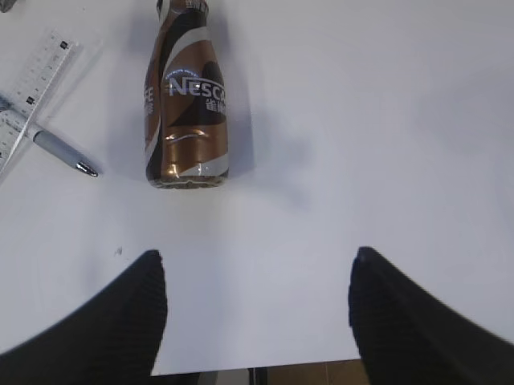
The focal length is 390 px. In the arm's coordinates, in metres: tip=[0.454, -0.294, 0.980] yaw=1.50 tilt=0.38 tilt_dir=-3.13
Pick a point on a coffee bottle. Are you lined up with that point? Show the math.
Coffee bottle: pixel (185, 87)
Where the gripper would land: (258, 198)
Gap right in the image ≈ -0.048 m
Gap up in the image ≈ 0.078 m
Image right, in the arm's axes = (cos(yaw), sin(yaw)) = (cos(1.50), sin(1.50)) = (0.071, 0.997)
Image up, in the arm's axes = (-sin(yaw), cos(yaw)) = (-0.997, 0.071)
Move = gap right * image right + gap up * image up = -0.048 * (0.071, 0.997) + 0.078 * (-0.997, 0.071) = (-0.081, -0.042) m
Goal = tip + move = (0.454, -0.294) + (-0.081, -0.042) = (0.373, -0.336) m
Length of the move = sqrt((-0.081)^2 + (-0.042)^2) = 0.091 m
Lined up (within 0.02 m)? 0.091 >= 0.02, so no
